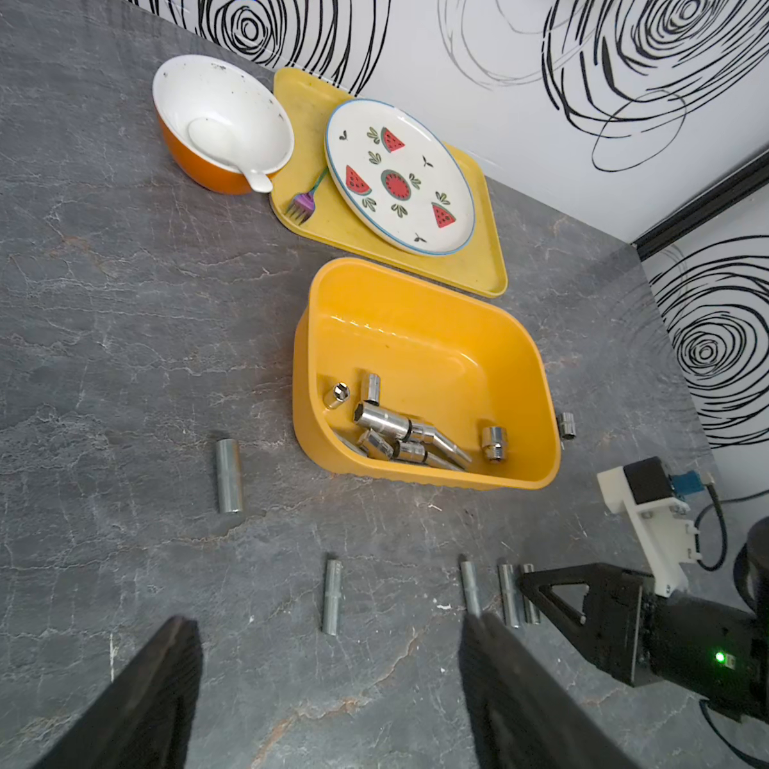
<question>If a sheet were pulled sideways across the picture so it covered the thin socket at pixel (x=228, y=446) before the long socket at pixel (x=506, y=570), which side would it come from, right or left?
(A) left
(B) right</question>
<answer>A</answer>
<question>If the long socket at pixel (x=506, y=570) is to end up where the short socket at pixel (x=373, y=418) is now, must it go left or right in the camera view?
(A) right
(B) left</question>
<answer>B</answer>
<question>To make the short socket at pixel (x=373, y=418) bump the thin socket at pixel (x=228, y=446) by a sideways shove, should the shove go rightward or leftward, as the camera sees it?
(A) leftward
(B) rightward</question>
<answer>A</answer>
